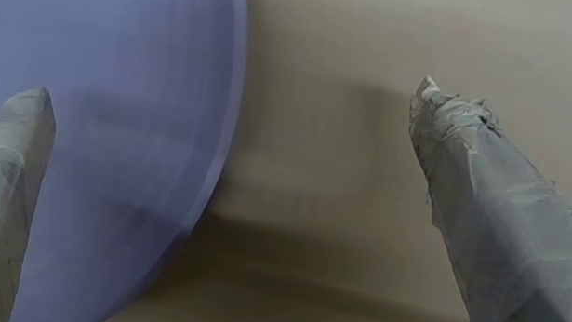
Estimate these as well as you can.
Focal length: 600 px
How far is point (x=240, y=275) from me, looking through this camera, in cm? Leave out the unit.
18.2
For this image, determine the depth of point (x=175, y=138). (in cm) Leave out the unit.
16.5
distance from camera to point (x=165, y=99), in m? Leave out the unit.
0.162
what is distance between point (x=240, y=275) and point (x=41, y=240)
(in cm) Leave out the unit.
6.1
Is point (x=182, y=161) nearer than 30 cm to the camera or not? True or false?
true
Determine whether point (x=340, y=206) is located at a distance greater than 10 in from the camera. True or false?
false
